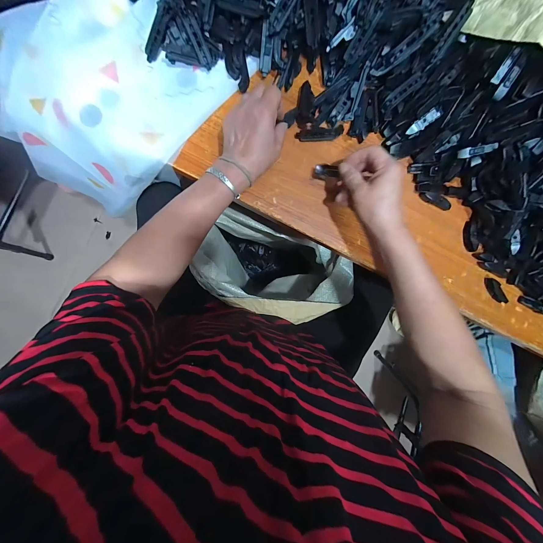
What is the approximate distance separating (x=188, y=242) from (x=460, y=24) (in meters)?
0.47

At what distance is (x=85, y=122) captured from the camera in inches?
13.51

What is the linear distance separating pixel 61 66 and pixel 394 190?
19.10 inches

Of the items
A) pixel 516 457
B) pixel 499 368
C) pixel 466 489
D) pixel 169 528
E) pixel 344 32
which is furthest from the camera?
pixel 499 368

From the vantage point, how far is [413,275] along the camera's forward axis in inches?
11.54

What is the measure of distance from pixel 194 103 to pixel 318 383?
43.8 centimetres

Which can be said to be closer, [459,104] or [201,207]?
[201,207]

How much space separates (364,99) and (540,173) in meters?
0.28

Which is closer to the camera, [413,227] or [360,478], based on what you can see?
[360,478]

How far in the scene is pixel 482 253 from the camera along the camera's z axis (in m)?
0.41

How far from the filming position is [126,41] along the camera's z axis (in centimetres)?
34.3

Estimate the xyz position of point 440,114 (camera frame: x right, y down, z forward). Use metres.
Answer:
(0.258, -0.239, 0.358)

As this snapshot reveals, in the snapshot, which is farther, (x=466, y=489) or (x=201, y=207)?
(x=201, y=207)

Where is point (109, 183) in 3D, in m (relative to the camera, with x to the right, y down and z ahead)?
(-0.293, -0.159, 0.425)

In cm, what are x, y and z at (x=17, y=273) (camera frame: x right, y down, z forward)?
(-117.8, 0.8, 109.0)

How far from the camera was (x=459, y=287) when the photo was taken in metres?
0.42

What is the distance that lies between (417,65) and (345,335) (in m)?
0.47

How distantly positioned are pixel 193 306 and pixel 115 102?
1.133ft

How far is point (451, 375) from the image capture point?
271 mm

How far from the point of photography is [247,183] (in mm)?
327

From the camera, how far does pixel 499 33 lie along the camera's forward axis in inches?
11.92

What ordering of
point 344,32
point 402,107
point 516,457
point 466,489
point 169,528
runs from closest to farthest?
point 169,528, point 466,489, point 516,457, point 344,32, point 402,107

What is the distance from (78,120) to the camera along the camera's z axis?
13.48 inches
